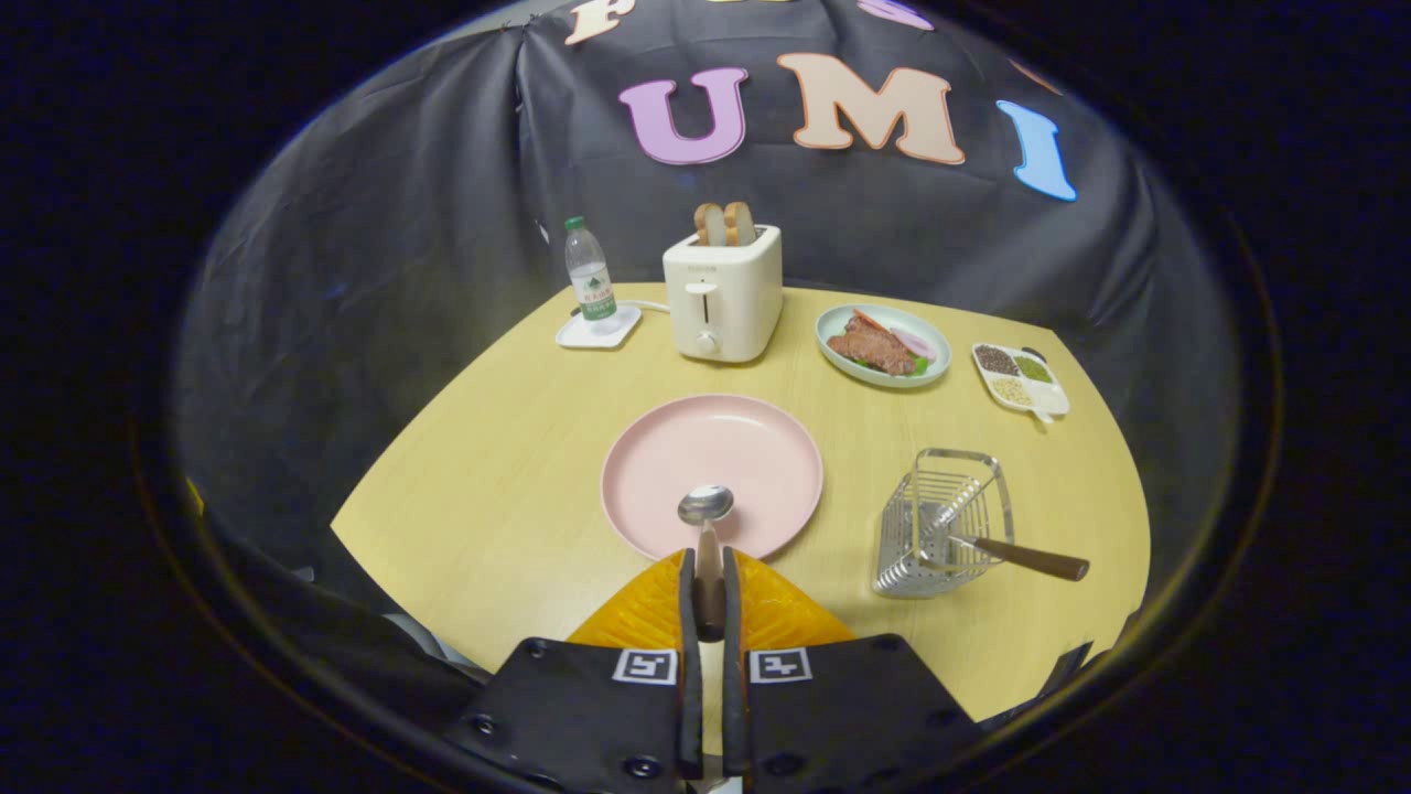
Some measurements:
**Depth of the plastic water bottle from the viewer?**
Somewhere near 48.1 cm.

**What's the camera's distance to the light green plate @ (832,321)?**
52.5 cm or so.

